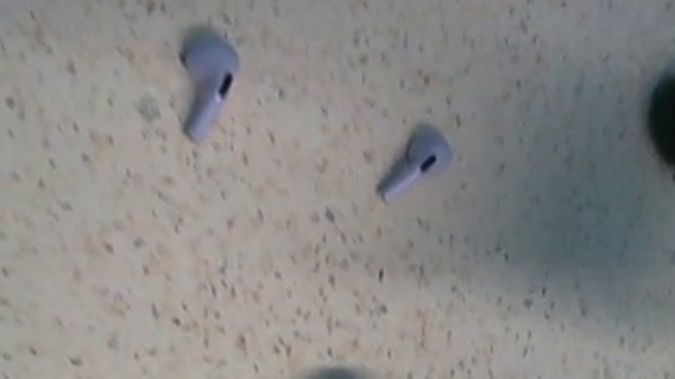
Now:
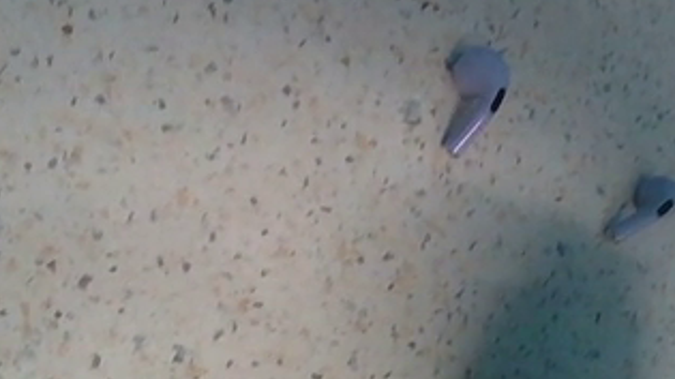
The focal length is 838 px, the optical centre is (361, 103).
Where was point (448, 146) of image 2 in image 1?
[190, 134]
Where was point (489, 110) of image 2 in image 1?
[219, 95]
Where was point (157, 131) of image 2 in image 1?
out of view
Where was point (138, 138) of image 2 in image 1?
out of view
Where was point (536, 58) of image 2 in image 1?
[280, 42]
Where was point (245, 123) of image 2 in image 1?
out of view
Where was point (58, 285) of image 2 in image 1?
out of view
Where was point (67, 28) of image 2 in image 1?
out of view
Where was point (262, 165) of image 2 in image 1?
out of view
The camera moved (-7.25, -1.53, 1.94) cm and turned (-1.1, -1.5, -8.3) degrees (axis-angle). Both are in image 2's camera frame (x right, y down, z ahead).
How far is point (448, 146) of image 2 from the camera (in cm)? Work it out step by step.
Same point in image 1: (190, 134)
Lens distortion: small
Corrected for the turn = (190, 134) rotated by (1.1, 1.5, 8.3) degrees = (211, 95)
Disparity in x = 211 - 448 = -237 px
Pixels from centre = 211 - 361 = -150 px
Depth = (focal length · move right - pixels from centre · move ahead) / disparity = (838 · (-7.25) - (-150) · 1.94) / (-237) = (-6075.5 - (-291)) / (-237) = -5784.5 / (-237) = 24.4 cm
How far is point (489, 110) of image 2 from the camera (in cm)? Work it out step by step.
Same point in image 1: (219, 95)
Lens distortion: small
Corrected for the turn = (219, 95) rotated by (1.1, 1.5, 8.3) degrees = (245, 60)
Disparity in x = 245 - 489 = -244 px
Pixels from centre = 245 - 361 = -116 px
Depth = (focal length · move right - pixels from centre · move ahead) / disparity = (838 · (-7.25) - (-116) · 1.94) / (-244) = (-6075.5 - (-225.04)) / (-244) = -5850.46 / (-244) = 24.0 cm
